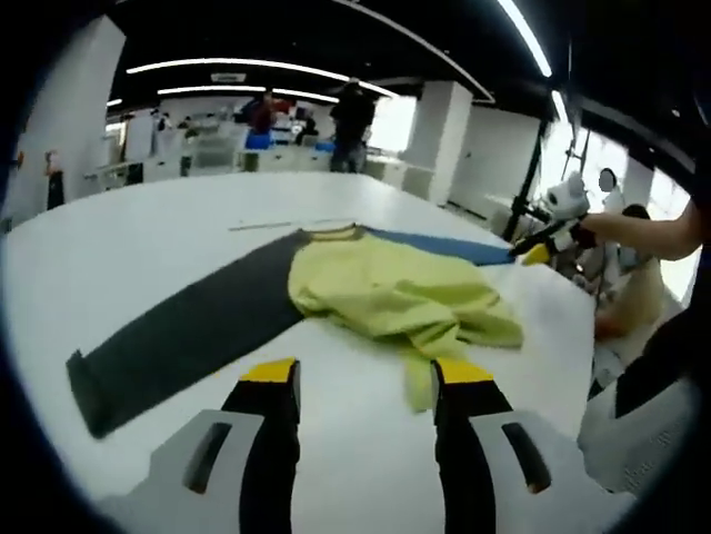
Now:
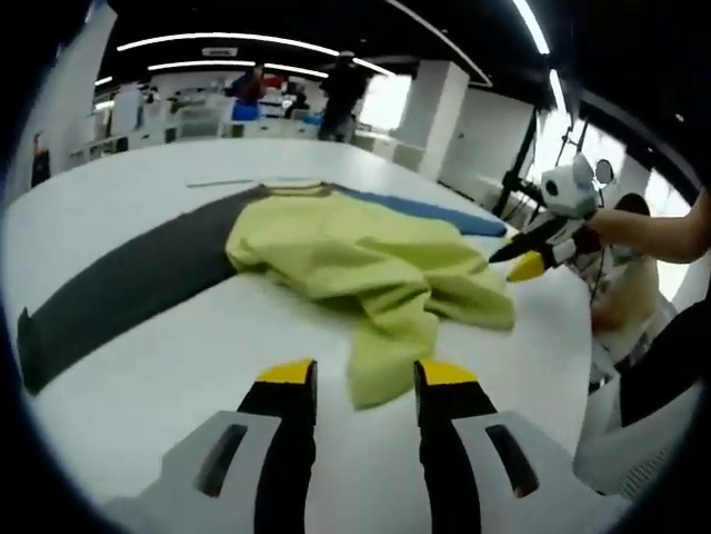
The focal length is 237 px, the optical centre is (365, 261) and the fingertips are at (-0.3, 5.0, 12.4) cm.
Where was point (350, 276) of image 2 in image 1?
[400, 318]
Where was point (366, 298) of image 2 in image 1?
[412, 334]
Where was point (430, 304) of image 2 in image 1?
[459, 334]
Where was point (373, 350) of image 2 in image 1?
[420, 374]
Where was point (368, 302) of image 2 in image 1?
[414, 336]
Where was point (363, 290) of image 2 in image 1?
[411, 329]
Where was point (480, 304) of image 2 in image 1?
[496, 330]
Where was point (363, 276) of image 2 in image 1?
[410, 318]
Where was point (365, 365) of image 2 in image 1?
[415, 384]
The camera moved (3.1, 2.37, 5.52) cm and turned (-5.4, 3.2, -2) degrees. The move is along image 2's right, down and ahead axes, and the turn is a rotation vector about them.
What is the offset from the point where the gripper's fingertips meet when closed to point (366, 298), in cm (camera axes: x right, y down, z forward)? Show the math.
Match in image 1: (412, 334)
Lens distortion: too large to triangulate
Estimated depth: about 16.5 cm
Right of the camera = (x - centre x) * depth / focal length = (366 - 365) * 16.5 / 237 = 0.1 cm
Down from the camera = (y - centre y) * depth / focal length = (298 - 261) * 16.5 / 237 = 2.6 cm
From the fingertips = (right, down, depth) - fingertips = (0.1, 2.6, 16.5) - (-0.3, 5.0, 12.4) = (0.4, -2.4, 4.1) cm
Between the fingers? no
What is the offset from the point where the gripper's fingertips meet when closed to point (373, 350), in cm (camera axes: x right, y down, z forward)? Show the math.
Match in image 1: (420, 374)
Lens distortion: too large to triangulate
Estimated depth: about 14.7 cm
Right of the camera: about 0.5 cm
Down from the camera: about 5.8 cm
From the fingertips = (right, down, depth) - fingertips = (0.5, 5.8, 14.7) - (-0.3, 5.0, 12.4) = (0.8, 0.8, 2.3) cm
Between the fingers? no
